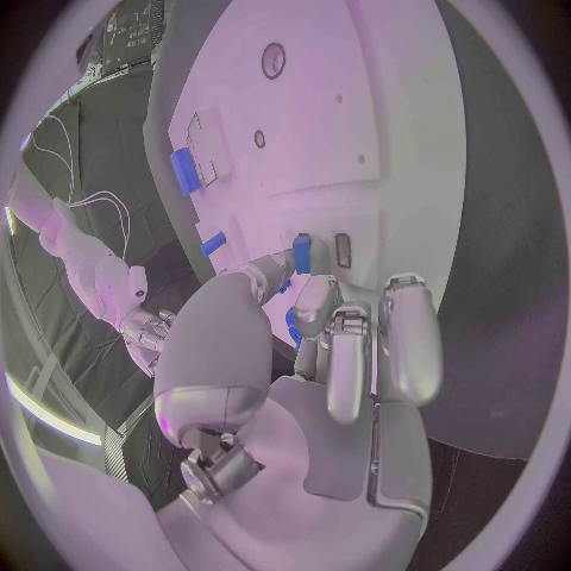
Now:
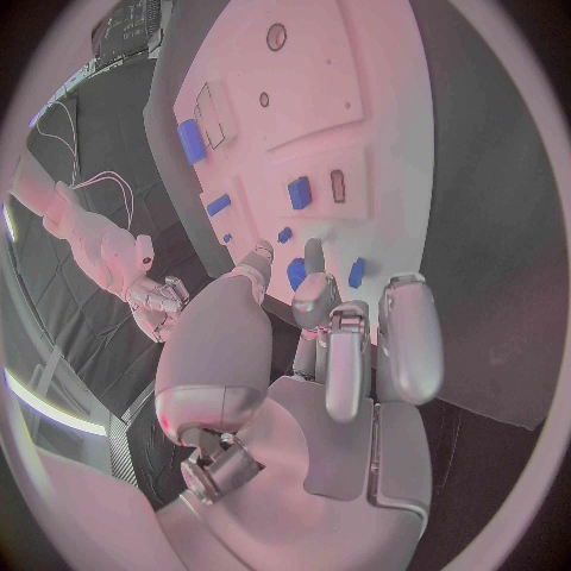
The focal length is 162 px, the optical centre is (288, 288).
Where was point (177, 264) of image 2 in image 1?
[176, 281]
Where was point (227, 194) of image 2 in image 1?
[223, 233]
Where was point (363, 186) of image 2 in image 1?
[372, 255]
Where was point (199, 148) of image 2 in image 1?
[193, 179]
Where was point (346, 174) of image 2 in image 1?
[354, 239]
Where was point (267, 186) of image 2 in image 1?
[264, 233]
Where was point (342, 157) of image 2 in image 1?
[350, 220]
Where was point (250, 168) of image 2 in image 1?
[246, 210]
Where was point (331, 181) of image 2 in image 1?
[335, 243]
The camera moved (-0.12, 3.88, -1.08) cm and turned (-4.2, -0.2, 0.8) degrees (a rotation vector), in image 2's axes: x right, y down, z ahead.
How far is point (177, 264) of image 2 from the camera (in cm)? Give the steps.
In image 1: (176, 281)
Lens distortion: too large to triangulate
Estimated depth ~ 106.5 cm
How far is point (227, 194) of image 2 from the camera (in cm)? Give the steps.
In image 1: (223, 233)
Lens distortion: too large to triangulate
Estimated depth ~ 23.1 cm
